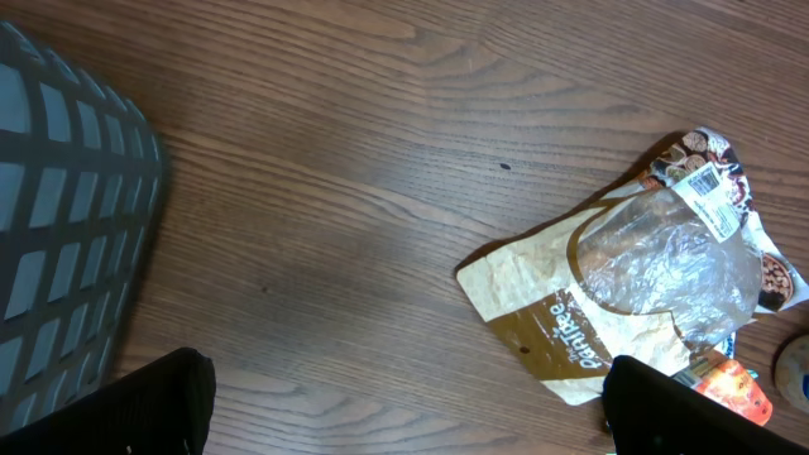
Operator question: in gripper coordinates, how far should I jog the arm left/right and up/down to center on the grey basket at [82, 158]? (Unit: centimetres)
left: 14.3 centimetres, then up: 2.1 centimetres
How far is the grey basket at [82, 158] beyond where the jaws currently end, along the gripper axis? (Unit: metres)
0.104 metres
